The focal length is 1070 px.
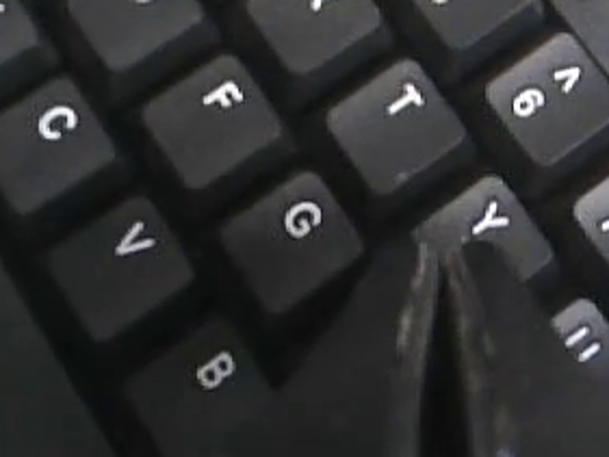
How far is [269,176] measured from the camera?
0.14 m

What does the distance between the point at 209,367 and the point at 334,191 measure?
1.02 inches

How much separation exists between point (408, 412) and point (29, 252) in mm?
73

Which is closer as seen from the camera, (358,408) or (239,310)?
(358,408)

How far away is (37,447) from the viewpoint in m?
0.14

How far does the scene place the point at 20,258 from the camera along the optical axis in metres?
0.14

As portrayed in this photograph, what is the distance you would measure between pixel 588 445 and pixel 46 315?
0.08 meters

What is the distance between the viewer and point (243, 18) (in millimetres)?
139

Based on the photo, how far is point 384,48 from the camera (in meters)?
0.14

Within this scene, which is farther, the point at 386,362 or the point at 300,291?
the point at 300,291

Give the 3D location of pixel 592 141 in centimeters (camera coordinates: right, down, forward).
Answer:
(3.6, -1.1, 13.3)

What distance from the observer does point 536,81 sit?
0.13m

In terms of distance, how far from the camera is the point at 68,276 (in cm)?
13.8

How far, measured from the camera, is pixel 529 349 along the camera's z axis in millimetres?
90

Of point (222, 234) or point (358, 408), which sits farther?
point (222, 234)

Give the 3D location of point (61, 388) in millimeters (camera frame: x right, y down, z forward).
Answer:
(-28, 19, 136)

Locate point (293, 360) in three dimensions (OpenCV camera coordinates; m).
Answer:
(-0.001, 0.016, 0.134)

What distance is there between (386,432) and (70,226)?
73 millimetres

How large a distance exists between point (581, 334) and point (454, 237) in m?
0.02

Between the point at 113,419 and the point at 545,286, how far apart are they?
5.4cm

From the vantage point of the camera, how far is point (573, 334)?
0.13m
